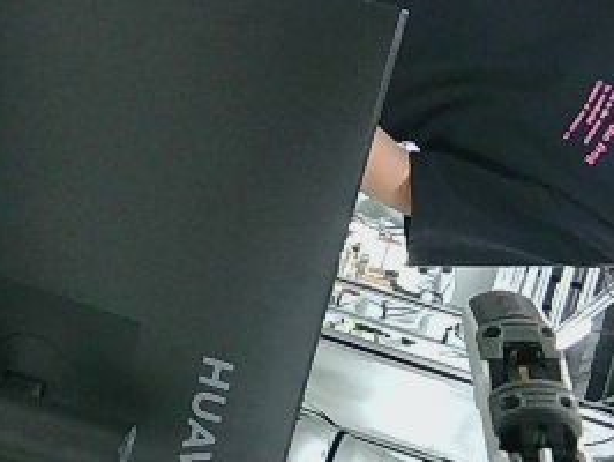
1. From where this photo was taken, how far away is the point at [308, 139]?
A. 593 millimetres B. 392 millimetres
A
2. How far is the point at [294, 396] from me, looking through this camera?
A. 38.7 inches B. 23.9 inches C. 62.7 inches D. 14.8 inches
B
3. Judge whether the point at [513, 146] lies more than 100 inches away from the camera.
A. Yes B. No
B
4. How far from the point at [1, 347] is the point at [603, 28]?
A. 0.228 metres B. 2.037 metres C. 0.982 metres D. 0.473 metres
C
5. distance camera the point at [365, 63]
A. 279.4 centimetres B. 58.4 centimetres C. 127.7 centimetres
B
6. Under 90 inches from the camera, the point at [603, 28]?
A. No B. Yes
B
